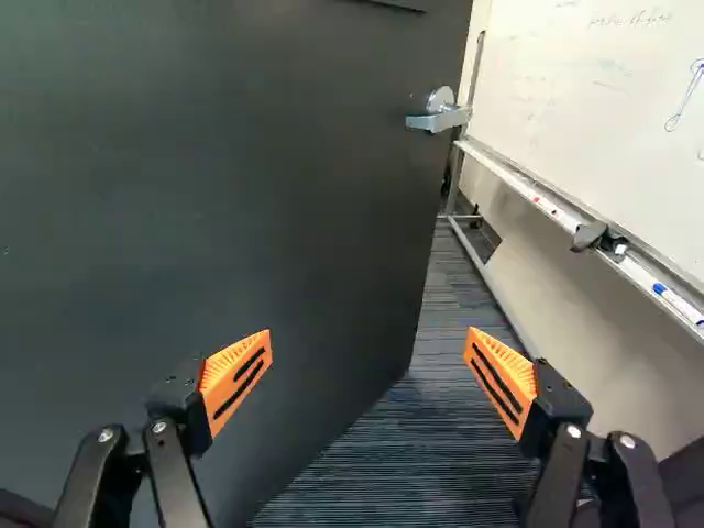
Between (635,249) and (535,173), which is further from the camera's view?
(535,173)

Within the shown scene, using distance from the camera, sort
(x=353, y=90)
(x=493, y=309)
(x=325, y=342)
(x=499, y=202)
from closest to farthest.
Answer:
(x=353, y=90), (x=325, y=342), (x=493, y=309), (x=499, y=202)

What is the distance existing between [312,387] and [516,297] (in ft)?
3.808

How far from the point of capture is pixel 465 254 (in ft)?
6.163

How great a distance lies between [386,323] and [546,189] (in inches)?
32.69

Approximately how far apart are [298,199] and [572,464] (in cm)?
44.2

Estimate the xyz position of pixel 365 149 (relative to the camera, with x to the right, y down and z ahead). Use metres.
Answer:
(0.008, -0.234, 0.485)

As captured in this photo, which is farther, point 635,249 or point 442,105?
point 635,249

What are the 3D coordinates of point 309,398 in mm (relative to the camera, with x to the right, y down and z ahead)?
(-144, 343, 724)

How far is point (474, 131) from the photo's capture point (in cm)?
163.7

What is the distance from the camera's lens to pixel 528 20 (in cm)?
111.8

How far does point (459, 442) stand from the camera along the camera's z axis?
941mm

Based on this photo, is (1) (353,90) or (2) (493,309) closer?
(1) (353,90)

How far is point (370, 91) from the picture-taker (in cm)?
43.4

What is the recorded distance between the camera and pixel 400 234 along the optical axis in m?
0.677

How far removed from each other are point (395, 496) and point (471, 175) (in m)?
2.409

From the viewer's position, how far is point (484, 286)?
1600mm

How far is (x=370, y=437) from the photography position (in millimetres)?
959

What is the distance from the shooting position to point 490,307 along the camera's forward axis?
4.817 ft

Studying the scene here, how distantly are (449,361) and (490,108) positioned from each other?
4.488ft

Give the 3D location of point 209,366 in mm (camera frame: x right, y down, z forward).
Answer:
(-79, 47, 134)

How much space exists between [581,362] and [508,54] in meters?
1.440

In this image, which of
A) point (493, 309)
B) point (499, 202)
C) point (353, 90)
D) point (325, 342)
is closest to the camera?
point (353, 90)
